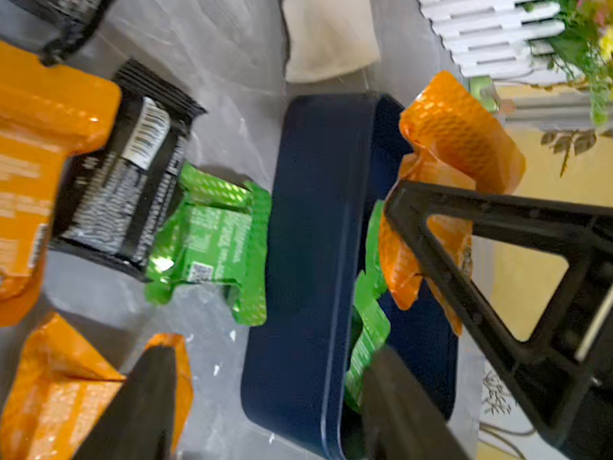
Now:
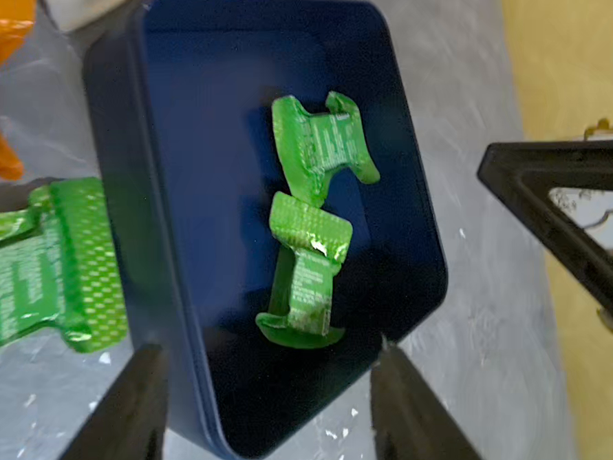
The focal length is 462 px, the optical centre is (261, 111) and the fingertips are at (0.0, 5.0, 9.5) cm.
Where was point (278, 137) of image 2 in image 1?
[371, 229]
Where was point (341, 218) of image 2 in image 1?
[386, 316]
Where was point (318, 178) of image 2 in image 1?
[380, 275]
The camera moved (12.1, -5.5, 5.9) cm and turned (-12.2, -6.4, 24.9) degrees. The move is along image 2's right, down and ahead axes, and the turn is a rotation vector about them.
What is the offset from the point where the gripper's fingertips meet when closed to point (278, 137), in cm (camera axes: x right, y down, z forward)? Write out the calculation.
Same point in image 1: (371, 229)
Lens distortion: small
Corrected for the turn = (371, 229) rotated by (12.2, 6.4, -24.9) degrees = (443, 65)
Disparity in x = 443 - 278 = 165 px
Pixels from centre = 443 - 261 = 182 px
Depth = (focal length * move right - pixels from centre * move ahead) / disparity = (462 * 12.1 - 182 * 5.9) / 165 = (5590.2 - 1073.8) / 165 = 4516.4 / 165 = 27.4 cm
Right of the camera = (x - centre x) * depth / focal length = (278 - 261) * 27.4 / 462 = 1.0 cm
Down from the camera = (y - centre y) * depth / focal length = (137 - 111) * 27.4 / 462 = 1.5 cm
From the fingertips = (right, down, depth) - fingertips = (1.0, 1.5, 27.4) - (0.0, 5.0, 9.5) = (1.0, -3.5, 17.9) cm
Between the fingers? no
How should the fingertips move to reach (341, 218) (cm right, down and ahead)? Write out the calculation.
Same point in image 1: (386, 316)
Lens distortion: small
Corrected for the turn = (386, 316) rotated by (12.2, 6.4, -24.9) degrees = (488, 136)
Disparity in x = 488 - 341 = 147 px
Pixels from centre = 488 - 261 = 227 px
Depth = (focal length * move right - pixels from centre * move ahead) / disparity = (462 * 12.1 - 227 * 5.9) / 147 = (5590.2 - 1339.3) / 147 = 4250.9 / 147 = 28.9 cm
Right of the camera ≈ 5.0 cm
Down from the camera ≈ 6.3 cm
From the fingertips = (right, down, depth) - fingertips = (5.0, 6.3, 28.9) - (0.0, 5.0, 9.5) = (5.0, 1.3, 19.4) cm
Between the fingers? no
